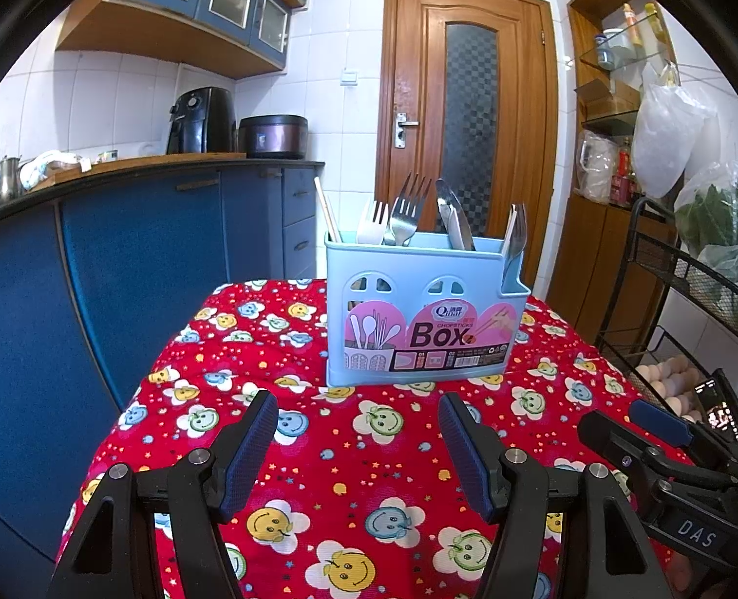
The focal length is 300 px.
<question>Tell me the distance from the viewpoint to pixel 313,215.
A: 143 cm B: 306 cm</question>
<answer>A</answer>
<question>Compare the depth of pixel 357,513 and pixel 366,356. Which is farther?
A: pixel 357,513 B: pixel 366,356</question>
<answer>B</answer>
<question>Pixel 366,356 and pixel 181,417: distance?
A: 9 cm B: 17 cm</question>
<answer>B</answer>
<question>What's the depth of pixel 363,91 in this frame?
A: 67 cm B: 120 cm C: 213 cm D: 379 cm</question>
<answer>B</answer>
